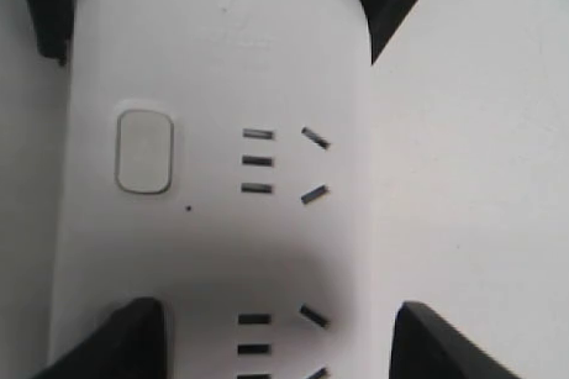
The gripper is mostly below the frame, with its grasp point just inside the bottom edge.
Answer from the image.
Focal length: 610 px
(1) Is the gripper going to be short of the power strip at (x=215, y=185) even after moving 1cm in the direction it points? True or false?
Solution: true
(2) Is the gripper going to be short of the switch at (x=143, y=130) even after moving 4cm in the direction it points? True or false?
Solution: false
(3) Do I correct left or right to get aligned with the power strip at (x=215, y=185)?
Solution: The power strip at (x=215, y=185) is positioned to the gripper's left.
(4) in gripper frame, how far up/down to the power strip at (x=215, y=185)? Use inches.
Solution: The up/down move of the end effector in its own frame that lines it up with the power strip at (x=215, y=185) is 1.2in up.
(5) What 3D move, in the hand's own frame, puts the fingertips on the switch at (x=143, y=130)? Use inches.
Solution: In gripper coordinates, the offset from the fingertips to the switch at (x=143, y=130) is 1.1in to the left, 1.7in up and 1.0in forward.
